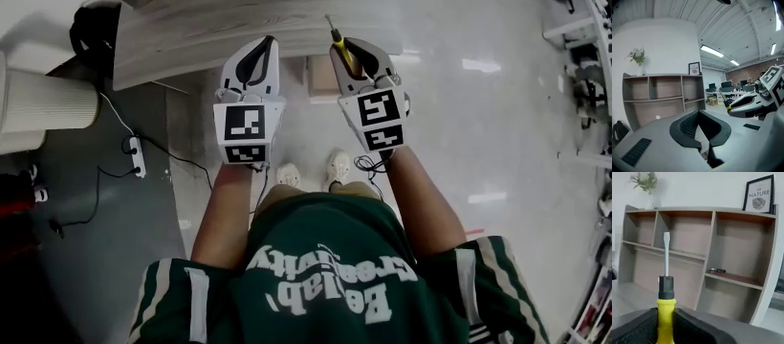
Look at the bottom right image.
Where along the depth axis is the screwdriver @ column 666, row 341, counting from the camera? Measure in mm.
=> 101 millimetres.
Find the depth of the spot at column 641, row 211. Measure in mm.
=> 623 millimetres.
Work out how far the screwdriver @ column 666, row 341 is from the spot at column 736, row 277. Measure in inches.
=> 19.5 inches.
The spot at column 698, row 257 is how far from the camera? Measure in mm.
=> 532 millimetres.
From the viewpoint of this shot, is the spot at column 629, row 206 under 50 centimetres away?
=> Nope.
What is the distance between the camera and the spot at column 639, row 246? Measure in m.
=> 0.791 metres.
